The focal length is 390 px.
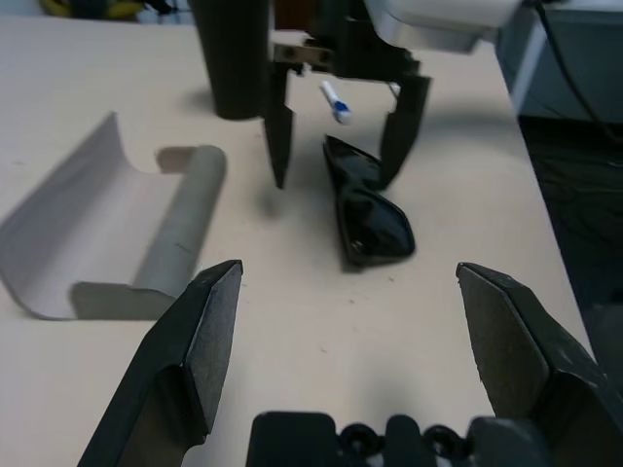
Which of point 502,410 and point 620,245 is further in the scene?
point 620,245

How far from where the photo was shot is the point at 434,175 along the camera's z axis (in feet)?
1.007

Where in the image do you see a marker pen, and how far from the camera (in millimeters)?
[334, 101], 406 millimeters

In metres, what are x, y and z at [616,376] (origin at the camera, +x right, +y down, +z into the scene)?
(0.261, 0.119, 0.327)

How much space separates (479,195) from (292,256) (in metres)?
0.151

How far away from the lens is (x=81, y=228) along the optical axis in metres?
0.246

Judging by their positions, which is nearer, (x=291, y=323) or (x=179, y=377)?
(x=179, y=377)

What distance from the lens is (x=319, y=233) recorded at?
0.255 metres

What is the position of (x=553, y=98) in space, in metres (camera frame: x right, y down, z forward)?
(1.108, -0.638, 1.742)

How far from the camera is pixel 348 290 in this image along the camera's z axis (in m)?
0.216

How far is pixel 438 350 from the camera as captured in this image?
0.607ft

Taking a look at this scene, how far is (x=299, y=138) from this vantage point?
0.360 metres

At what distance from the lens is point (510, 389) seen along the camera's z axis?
85 millimetres

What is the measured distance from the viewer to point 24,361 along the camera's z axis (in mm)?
185

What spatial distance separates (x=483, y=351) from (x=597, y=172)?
1865 mm

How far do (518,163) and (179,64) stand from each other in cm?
46.2

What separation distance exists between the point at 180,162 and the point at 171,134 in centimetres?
8.4

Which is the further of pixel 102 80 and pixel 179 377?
pixel 102 80
